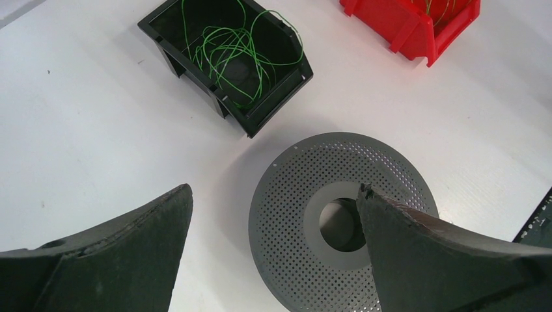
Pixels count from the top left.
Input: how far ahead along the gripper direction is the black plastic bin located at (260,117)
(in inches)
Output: 6.8 in
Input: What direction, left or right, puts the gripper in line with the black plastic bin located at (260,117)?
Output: left
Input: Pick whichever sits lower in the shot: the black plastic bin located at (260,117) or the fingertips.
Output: the fingertips
